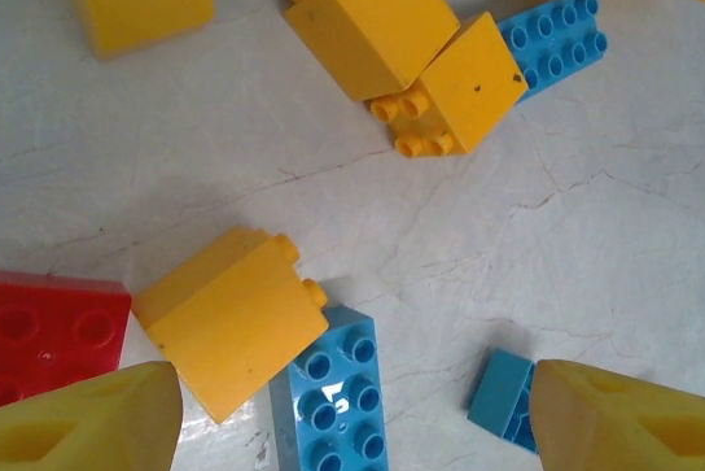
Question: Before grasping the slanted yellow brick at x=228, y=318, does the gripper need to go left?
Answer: yep

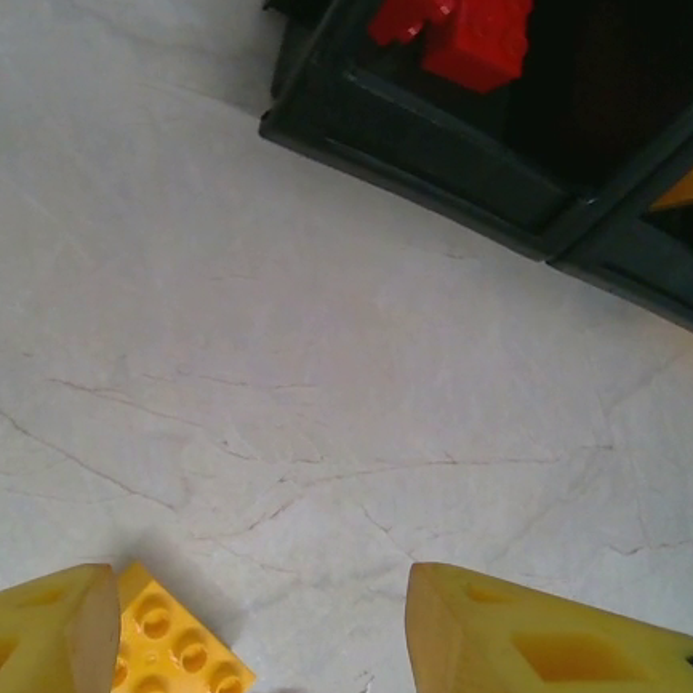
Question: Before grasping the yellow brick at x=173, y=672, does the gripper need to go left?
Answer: yep

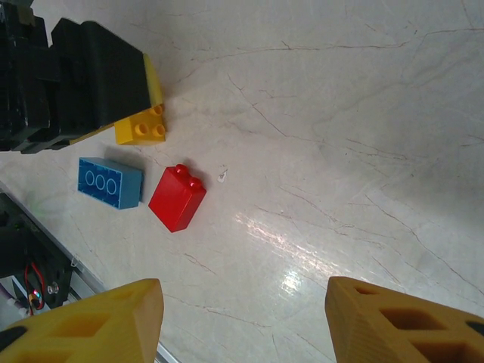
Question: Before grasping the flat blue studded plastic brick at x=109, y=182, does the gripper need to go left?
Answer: yep

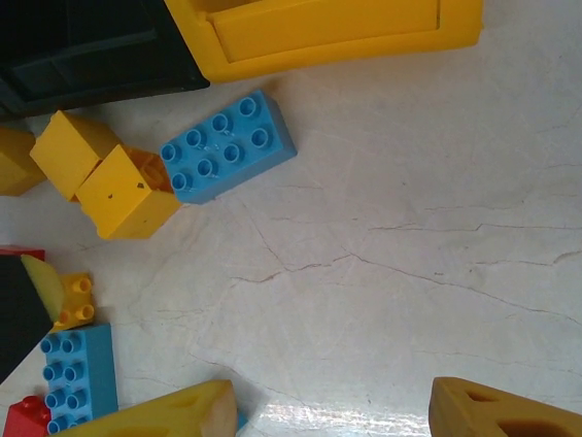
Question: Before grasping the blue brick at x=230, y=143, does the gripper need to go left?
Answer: yep

